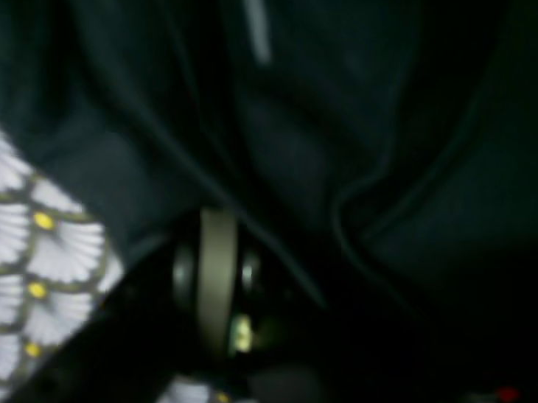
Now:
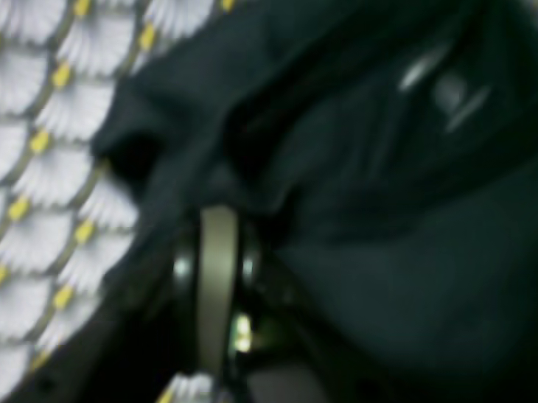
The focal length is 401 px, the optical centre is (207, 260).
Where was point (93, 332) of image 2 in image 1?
on the gripper
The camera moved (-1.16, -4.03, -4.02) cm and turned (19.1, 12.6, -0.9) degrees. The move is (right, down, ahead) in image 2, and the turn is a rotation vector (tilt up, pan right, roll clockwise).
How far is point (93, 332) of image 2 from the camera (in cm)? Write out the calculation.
Same point in image 1: it moves with the camera, so can't triangulate
Depth ≈ 7.5 cm
